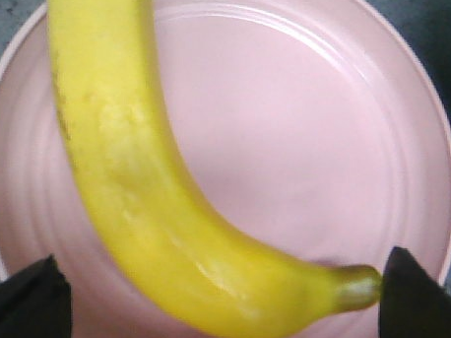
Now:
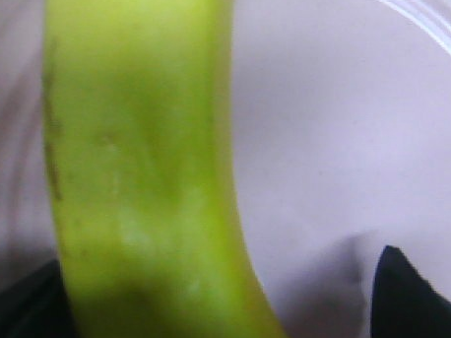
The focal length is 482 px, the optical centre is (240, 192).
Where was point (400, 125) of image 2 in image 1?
[304, 108]
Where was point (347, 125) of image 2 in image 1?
[268, 109]
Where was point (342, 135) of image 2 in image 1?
[266, 115]
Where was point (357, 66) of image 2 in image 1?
[273, 72]
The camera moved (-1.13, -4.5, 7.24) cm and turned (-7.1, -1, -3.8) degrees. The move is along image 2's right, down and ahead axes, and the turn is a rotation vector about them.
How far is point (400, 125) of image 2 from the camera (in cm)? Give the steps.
Same point in image 1: (304, 108)
Lens distortion: small
Corrected for the turn = (304, 108) rotated by (7.1, 1, 3.8) degrees = (322, 49)
Disparity in x = 322 - 400 = -78 px
Pixels from centre = 322 - 240 = 82 px
Depth = (focal length * move right - pixels from centre * move ahead) / disparity = (482 * (-1.13) - 82 * 7.24) / (-78) = (-544.66 - 593.68) / (-78) = -1138.34 / (-78) = 14.6 cm
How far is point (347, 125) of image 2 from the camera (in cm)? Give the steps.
Same point in image 1: (268, 109)
Lens distortion: small
Corrected for the turn = (268, 109) rotated by (7.1, 1, 3.8) degrees = (285, 48)
Disparity in y = 48 - 125 = -77 px
Pixels from centre = 48 - 192 = -144 px
Depth = (focal length * move down - pixels from centre * move ahead) / disparity = (482 * (-4.5) - (-144) * 7.24) / (-77) = (-2169 - (-1042.56)) / (-77) = -1126.44 / (-77) = 14.6 cm
